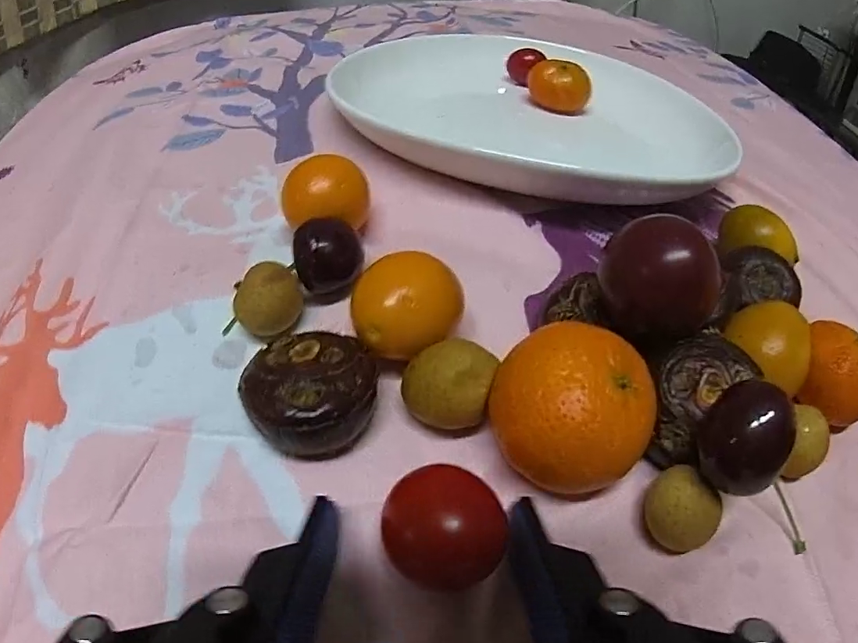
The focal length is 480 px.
Is the tangerine @ (559,85)'s pixel x-coordinate less than half the image width? no
Suppose the tangerine @ (559,85) gets nudged to the right in the picture; would it end up more centred? no
After applying np.flipud to the image, which would appear lower, the large orange @ (573,406) or the tangerine @ (559,85)? the tangerine
With view-space z negative in front of the camera, would the small red tomato @ (445,525) or the tangerine @ (559,85) have a z of greater magnitude? Answer the small red tomato @ (445,525) or the tangerine @ (559,85). the tangerine
Relative to the large orange @ (573,406), is steering to the left a move toward or away from it? away from
Consider two claims. First: the large orange @ (573,406) is farther from the lens than the tangerine @ (559,85). Second: the tangerine @ (559,85) is farther from the lens than the large orange @ (573,406). Which one is wrong, the second claim or the first claim? the first claim
